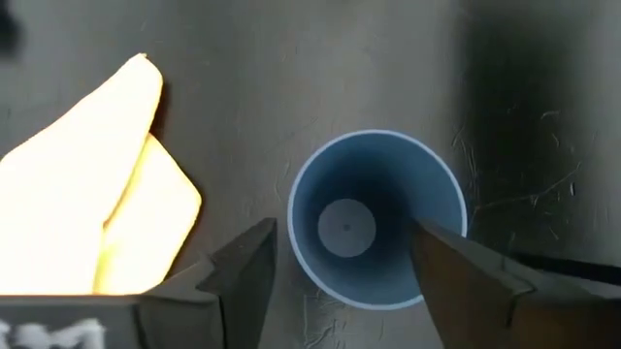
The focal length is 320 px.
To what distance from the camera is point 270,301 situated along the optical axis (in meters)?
0.257

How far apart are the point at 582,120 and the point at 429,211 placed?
241 millimetres

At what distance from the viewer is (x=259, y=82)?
0.982ft

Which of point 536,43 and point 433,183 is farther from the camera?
point 536,43

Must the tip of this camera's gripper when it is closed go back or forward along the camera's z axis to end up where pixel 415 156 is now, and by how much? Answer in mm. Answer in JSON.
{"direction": "forward", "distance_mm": 55}

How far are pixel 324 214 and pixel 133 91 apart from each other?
202mm

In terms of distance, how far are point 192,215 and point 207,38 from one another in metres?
0.176

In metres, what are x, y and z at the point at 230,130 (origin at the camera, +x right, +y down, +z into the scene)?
(-0.075, -0.042, 0.288)

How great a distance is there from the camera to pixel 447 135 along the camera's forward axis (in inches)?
11.47

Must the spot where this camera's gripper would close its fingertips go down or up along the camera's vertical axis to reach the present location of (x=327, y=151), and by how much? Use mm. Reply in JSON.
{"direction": "up", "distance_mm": 31}

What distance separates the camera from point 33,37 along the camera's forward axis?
0.999 ft

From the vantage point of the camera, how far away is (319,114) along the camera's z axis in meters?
0.293

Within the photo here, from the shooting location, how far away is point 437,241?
8.5 cm

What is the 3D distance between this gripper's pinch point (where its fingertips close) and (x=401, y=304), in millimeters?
59

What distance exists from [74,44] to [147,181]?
16.9 centimetres

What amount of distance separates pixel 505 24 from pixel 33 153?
464 mm

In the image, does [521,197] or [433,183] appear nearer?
[433,183]

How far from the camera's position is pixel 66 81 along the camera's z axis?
29.5 centimetres

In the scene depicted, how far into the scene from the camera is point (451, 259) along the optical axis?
0.078m

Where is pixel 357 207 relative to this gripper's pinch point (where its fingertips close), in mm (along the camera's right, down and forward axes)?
(29, 10, 165)

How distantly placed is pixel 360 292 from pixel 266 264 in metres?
0.089

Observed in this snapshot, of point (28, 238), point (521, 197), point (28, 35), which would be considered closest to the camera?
point (28, 238)

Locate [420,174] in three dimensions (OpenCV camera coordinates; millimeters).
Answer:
(59, 0, 172)

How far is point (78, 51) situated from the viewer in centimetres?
30.2

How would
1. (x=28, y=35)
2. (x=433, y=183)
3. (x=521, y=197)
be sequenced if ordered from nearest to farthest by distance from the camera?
1. (x=433, y=183)
2. (x=521, y=197)
3. (x=28, y=35)

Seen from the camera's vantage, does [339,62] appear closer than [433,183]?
No

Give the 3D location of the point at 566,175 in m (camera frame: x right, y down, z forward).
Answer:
(0.232, 0.000, 0.285)
